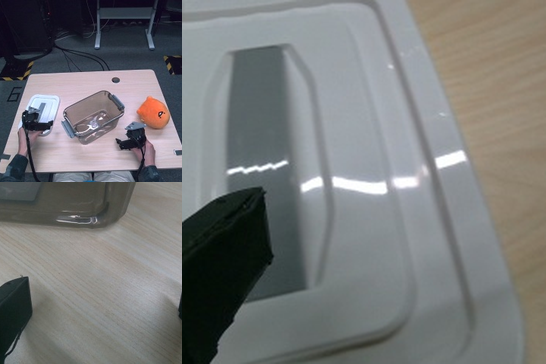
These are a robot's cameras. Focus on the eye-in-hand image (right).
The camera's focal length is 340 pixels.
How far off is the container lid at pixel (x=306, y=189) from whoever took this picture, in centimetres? about 15 cm
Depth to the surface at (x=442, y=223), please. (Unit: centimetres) about 14 cm
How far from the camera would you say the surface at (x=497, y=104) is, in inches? about 7 in
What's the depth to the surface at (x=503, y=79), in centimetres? about 18 cm
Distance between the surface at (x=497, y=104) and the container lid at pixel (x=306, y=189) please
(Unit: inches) about 4 in
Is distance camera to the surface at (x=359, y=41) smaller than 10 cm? no
